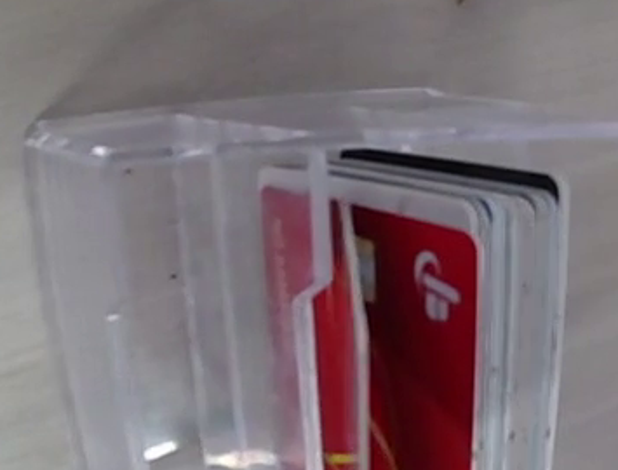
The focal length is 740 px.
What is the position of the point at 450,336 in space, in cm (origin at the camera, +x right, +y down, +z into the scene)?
(1.9, 1.4, 9.9)

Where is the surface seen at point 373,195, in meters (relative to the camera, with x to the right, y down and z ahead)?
(0.009, -0.006, 0.105)

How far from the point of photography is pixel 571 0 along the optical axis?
172mm

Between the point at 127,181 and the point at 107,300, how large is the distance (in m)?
0.026

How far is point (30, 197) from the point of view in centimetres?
14.7

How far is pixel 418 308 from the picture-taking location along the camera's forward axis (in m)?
0.102

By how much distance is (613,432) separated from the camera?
0.208m

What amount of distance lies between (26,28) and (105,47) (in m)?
0.018

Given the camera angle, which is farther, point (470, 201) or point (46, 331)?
point (46, 331)

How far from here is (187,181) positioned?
0.153 metres

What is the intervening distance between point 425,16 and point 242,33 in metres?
0.043

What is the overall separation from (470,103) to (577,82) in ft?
0.106

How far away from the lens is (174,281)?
0.522 ft

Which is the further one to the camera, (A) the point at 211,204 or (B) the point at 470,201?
(A) the point at 211,204

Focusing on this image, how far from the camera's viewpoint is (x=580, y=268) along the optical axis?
0.190m

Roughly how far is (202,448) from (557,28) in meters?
0.135

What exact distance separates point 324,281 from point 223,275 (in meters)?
0.048

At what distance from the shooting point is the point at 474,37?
167mm

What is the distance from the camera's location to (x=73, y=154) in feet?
0.486

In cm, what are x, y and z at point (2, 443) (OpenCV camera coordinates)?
(-7.3, 4.8, 15.6)
